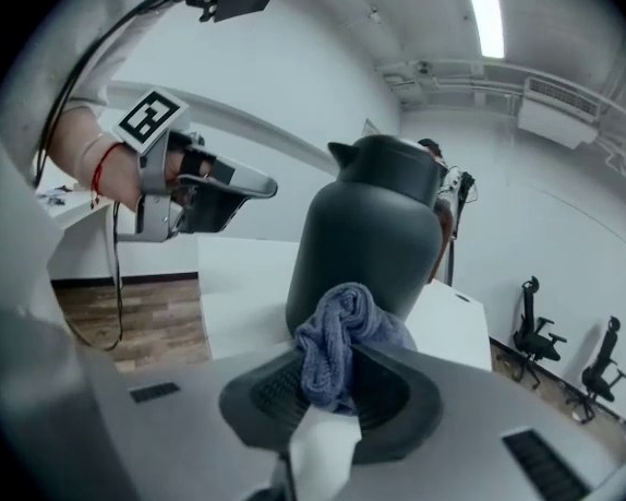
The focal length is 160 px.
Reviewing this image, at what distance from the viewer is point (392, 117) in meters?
2.092

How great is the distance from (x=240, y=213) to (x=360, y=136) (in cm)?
176.8

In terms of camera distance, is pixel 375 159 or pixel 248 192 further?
pixel 248 192

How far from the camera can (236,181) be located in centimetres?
15.3

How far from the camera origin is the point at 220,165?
139mm

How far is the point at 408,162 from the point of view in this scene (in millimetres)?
105

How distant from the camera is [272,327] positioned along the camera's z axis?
0.179 meters

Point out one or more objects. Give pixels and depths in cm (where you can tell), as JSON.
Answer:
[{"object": "black kettle", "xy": [369, 216], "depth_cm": 10.4}, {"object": "blue-grey cloth", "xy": [342, 335]}]

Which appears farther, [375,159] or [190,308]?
[190,308]

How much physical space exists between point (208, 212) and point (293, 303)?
0.465 feet

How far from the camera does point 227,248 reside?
1.225 ft

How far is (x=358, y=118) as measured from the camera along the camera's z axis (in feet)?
5.740

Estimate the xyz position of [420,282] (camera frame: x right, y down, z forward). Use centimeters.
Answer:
(8.3, 2.4, 11.2)

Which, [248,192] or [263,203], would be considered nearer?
[248,192]

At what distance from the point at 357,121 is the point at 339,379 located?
2466mm

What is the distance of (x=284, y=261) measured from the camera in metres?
0.397

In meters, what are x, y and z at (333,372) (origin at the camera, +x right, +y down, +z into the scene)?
(0.010, 0.071, 0.082)

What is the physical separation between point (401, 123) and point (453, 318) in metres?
3.371
